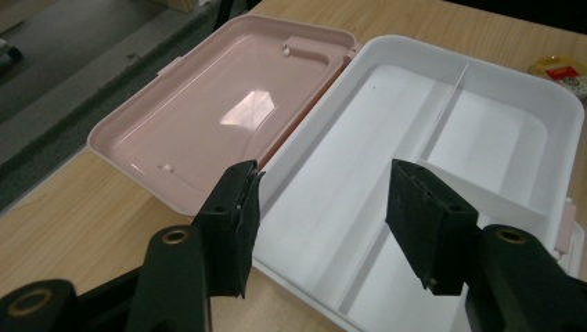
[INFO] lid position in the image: (229,104)
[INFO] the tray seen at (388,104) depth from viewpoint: 245 mm
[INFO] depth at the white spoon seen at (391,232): no white spoon in this image
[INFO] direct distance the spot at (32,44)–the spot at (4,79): 248 mm
